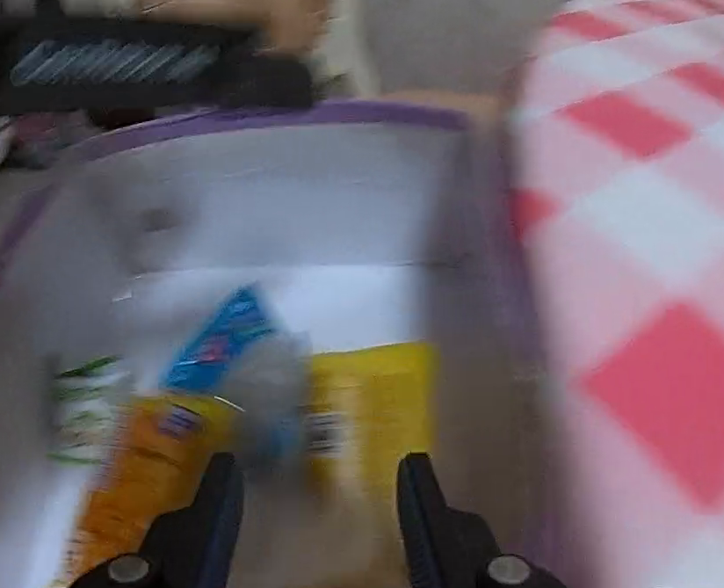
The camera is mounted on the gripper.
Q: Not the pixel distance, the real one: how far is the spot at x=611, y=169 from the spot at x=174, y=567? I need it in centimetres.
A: About 21.2 cm.
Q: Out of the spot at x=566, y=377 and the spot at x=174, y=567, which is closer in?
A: The spot at x=174, y=567.
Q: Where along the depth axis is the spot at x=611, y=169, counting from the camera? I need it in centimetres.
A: About 20.7 cm.
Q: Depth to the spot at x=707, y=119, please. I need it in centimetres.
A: About 23.7 cm.
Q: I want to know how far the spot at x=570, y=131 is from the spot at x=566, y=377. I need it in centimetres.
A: About 13.7 cm.
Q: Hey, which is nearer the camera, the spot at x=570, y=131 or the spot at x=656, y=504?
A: The spot at x=656, y=504.
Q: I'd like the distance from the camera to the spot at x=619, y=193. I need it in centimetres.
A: About 19.5 cm.
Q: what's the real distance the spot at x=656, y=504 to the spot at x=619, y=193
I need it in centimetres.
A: About 12.6 cm.
